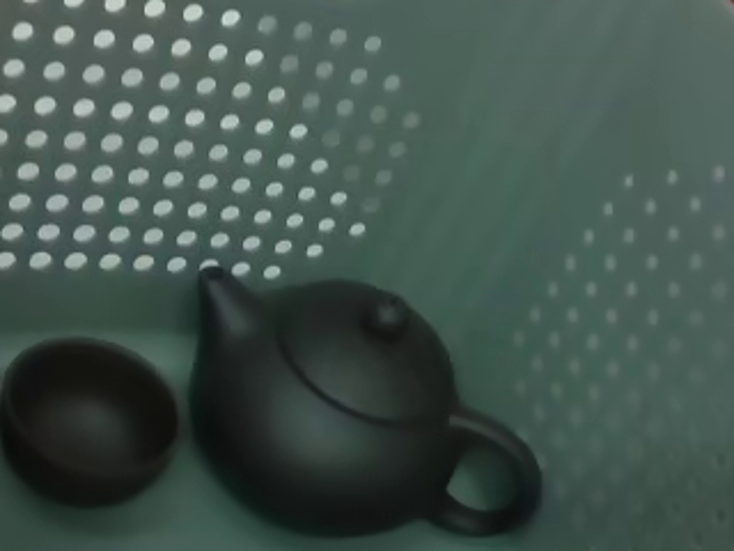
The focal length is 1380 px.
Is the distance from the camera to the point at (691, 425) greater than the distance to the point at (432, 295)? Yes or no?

No.

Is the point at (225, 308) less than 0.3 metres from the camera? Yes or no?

No.

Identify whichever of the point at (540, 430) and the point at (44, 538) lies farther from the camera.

The point at (540, 430) is further away.

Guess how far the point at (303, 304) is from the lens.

Close to 0.395 metres.

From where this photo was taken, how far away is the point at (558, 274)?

I'd say 0.398 metres.

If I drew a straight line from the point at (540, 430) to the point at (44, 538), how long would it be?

roughly 0.146 metres

